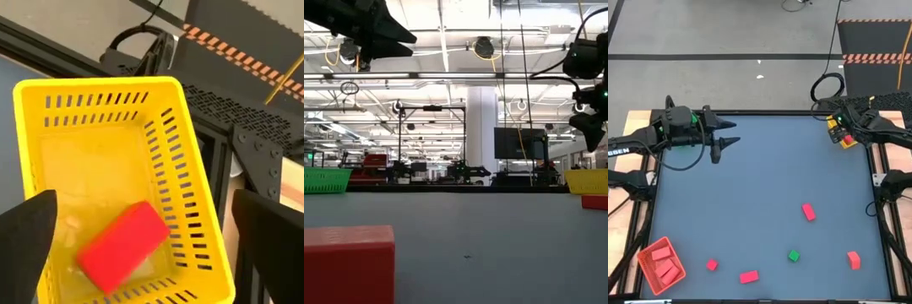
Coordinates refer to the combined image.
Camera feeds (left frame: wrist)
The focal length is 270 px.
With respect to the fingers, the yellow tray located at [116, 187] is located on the left.
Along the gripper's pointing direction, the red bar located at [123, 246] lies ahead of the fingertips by 2 inches.
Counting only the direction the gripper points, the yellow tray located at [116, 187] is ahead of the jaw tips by 4 inches.
